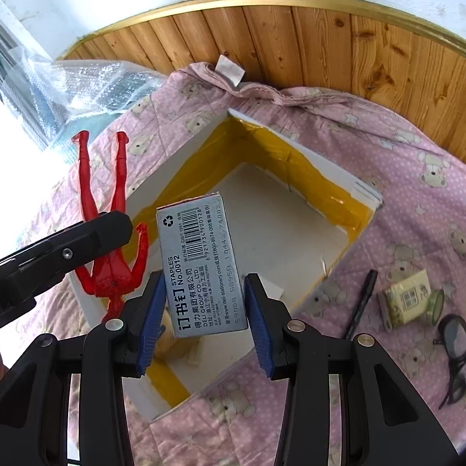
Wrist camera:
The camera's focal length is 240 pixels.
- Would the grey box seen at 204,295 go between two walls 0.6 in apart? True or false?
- false
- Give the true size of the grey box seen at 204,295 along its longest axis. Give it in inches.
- roughly 2.7 in
